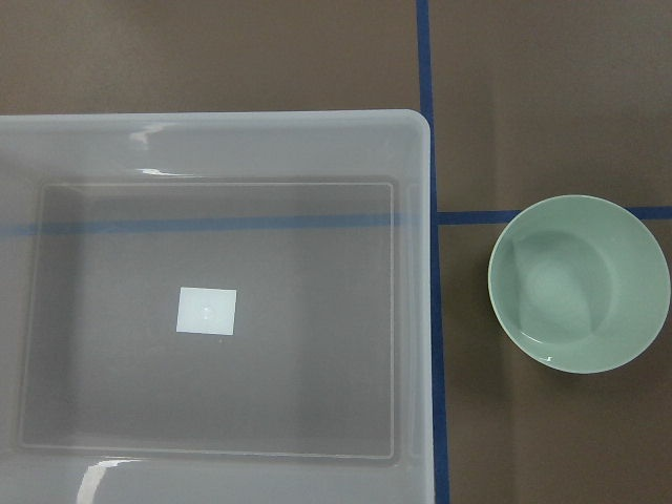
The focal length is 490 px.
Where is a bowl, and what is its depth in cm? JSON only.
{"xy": [579, 281], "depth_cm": 36.8}
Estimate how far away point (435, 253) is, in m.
0.376
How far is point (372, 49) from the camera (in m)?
0.400
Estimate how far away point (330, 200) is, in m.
0.385
